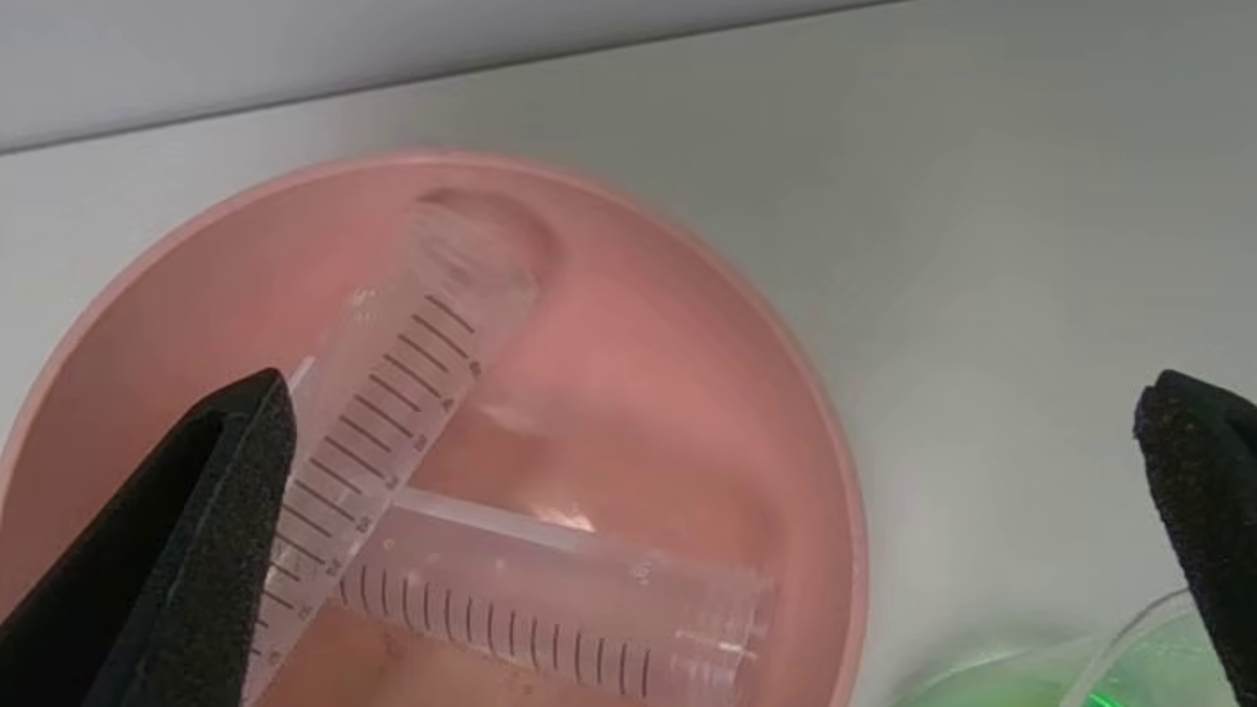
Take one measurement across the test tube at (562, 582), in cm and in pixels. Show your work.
True span: about 3.3 cm
Edges: (534, 669), (579, 531)
Span in pixels = sqrt((579 - 534)^2 + (669 - 531)^2) = 145 px
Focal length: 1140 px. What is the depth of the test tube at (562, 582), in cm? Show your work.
Depth = focal length * true span / span in pixels = 1140 * 3.3 / 145 = 25.9 cm
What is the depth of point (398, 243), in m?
0.23
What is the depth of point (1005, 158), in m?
0.32
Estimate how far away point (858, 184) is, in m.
0.32
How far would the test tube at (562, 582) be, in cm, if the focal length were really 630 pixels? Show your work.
Depth = focal length * true span / span in pixels = 630 * 3.3 / 145 = 14.3 cm
